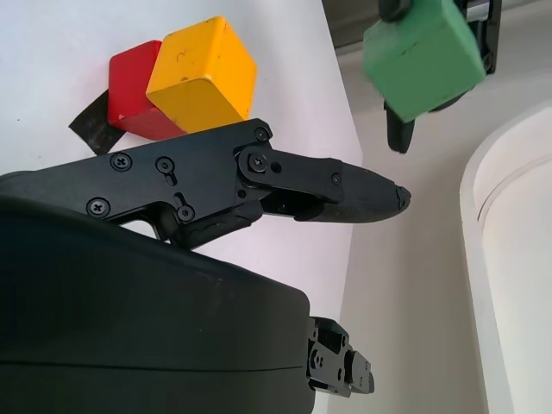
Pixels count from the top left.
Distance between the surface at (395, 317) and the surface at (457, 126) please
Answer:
74.4 centimetres
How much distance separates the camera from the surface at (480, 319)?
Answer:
67.1 centimetres
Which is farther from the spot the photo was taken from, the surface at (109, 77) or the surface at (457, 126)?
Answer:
the surface at (457, 126)
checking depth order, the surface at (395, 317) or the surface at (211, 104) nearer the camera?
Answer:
the surface at (211, 104)
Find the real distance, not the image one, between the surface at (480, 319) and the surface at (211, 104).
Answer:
70.4 centimetres
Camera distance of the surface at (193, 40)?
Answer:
19.1 centimetres
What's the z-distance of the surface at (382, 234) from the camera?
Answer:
105.5 centimetres
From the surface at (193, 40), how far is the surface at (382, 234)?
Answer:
95.2 centimetres
